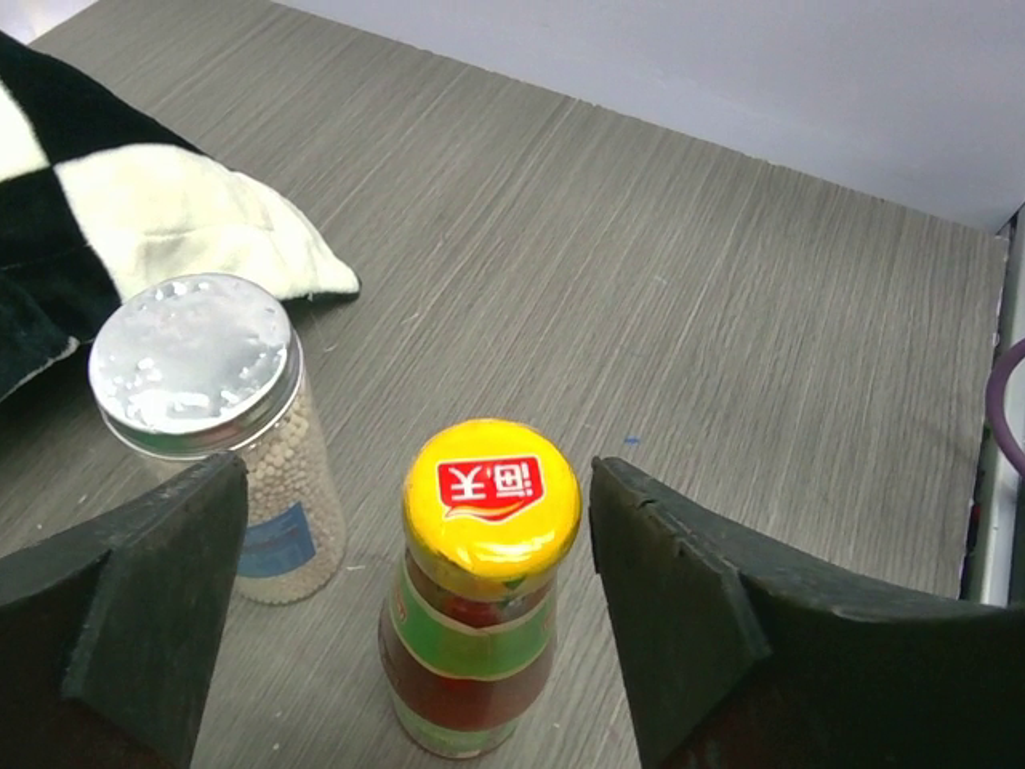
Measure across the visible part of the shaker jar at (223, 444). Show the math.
Physical size: about 5.0 cm
Edges: (157, 479), (312, 398)
Apparent size = sqrt((312 - 157)^2 + (479 - 398)^2) = 175 px
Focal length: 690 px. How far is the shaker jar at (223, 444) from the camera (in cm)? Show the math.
Distance from the camera = focal length * physical size / apparent size = 690 * 5.0 / 175 = 19.7 cm
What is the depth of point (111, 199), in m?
0.29
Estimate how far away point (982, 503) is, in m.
0.33
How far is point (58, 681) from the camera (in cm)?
7.3
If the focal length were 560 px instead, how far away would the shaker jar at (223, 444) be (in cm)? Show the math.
Distance from the camera = focal length * physical size / apparent size = 560 * 5.0 / 175 = 16.0 cm
